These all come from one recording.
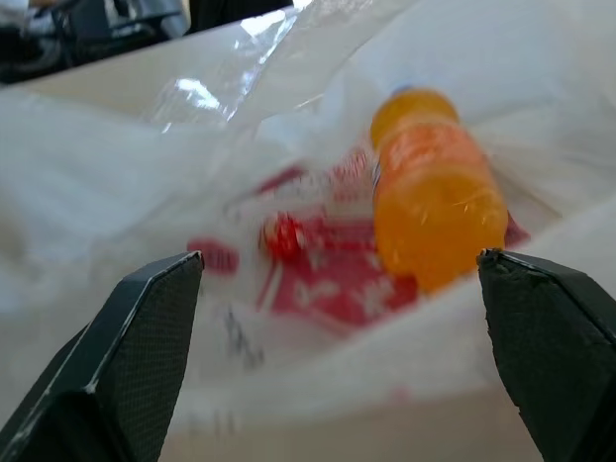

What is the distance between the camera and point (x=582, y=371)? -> About 63 millimetres from the camera.
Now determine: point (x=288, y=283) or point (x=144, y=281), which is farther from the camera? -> The farther one is point (x=288, y=283).
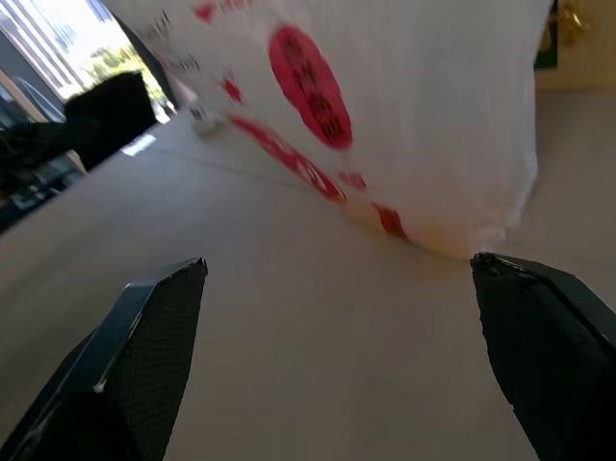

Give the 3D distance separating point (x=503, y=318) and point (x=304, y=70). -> Close to 133 millimetres.
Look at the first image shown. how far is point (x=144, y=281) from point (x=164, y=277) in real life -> About 5 millimetres, straight-line.
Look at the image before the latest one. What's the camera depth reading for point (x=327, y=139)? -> I'd say 282 millimetres.
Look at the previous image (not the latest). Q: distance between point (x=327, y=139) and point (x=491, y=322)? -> Looks like 209 millimetres.
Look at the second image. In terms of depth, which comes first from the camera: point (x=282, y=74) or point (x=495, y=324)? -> It's point (x=495, y=324).
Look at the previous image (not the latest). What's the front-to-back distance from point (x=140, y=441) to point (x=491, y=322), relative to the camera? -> by 31 millimetres
